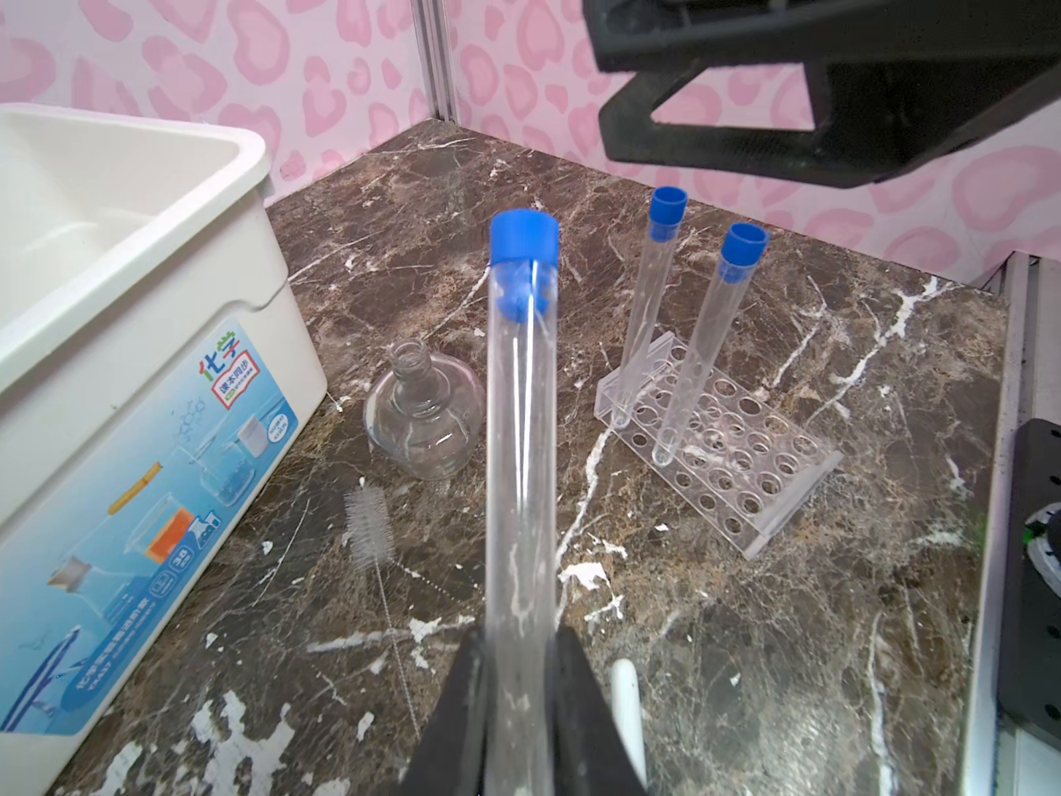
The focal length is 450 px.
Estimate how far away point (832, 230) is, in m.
0.498
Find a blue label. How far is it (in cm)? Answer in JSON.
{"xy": [28, 645], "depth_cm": 18.4}
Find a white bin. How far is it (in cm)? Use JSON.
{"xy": [107, 338], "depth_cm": 18.3}
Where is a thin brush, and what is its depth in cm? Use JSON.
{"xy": [364, 501], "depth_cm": 28.0}
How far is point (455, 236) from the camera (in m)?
0.480
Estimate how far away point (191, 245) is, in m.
0.208
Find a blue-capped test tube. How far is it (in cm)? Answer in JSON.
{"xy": [669, 200], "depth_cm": 20.8}
